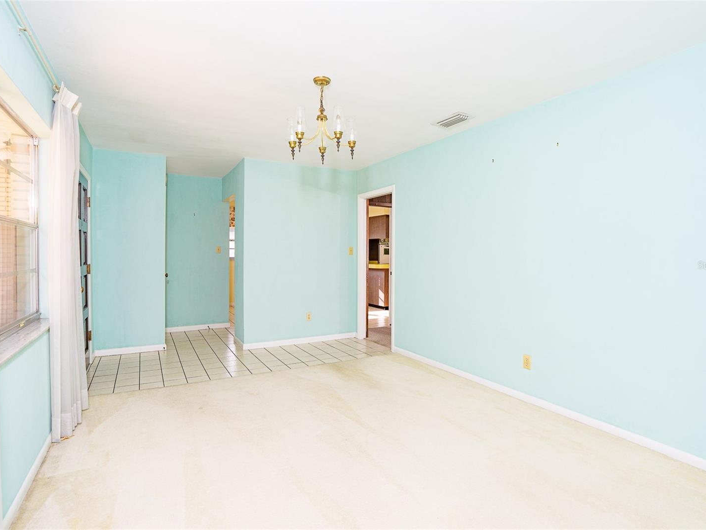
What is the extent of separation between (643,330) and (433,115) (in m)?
2.35

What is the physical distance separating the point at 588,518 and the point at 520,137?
9.29 ft

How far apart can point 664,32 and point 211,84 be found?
2887 mm

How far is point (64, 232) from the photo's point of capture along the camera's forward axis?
2596mm

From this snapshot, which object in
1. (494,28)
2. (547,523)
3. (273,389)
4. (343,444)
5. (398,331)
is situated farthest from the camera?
(398,331)

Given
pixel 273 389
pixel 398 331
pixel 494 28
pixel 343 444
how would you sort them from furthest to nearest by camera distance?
pixel 398 331, pixel 273 389, pixel 343 444, pixel 494 28

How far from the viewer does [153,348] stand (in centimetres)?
512

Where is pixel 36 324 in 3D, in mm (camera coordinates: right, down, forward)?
(-2017, 378, 2479)

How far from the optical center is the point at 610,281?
9.46ft

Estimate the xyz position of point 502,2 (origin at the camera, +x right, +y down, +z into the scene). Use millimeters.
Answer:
(750, -1320, 2007)

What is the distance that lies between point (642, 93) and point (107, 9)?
3287 millimetres

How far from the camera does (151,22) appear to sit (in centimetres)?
213

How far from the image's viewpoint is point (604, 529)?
185 cm

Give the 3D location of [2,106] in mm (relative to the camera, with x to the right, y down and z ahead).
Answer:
(-1913, -864, 2119)

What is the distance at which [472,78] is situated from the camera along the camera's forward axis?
286 cm

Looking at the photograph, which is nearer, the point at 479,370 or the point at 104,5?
the point at 104,5

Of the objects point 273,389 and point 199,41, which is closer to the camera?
point 199,41

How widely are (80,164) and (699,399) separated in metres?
5.51

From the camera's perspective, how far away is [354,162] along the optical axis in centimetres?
549

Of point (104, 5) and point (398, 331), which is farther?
point (398, 331)

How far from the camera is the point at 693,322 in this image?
2.48 metres

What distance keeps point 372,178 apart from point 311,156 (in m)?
0.95

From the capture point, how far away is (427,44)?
2.40 meters
